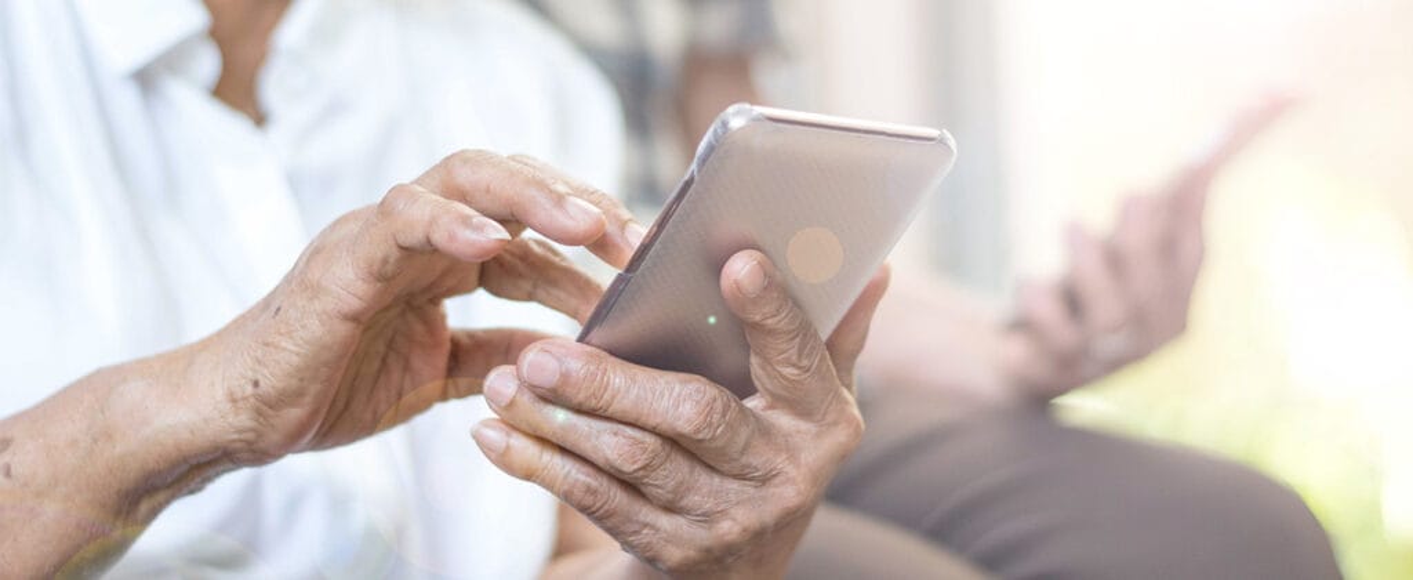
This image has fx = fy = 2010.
Of pixel <60, 3> and pixel <752, 177>, the camera is farther from pixel <60, 3>.
In this image, the depth of the silver smartphone at <774, 216> is roughly 64.5 centimetres.
Pixel <225, 390> has a depth from the camera of 67.1 centimetres.
The camera sees pixel <188, 370> at a depth of 67.9 centimetres.
Between the silver smartphone at <774, 216> and pixel <188, 370>, the distance is 20.6 centimetres.
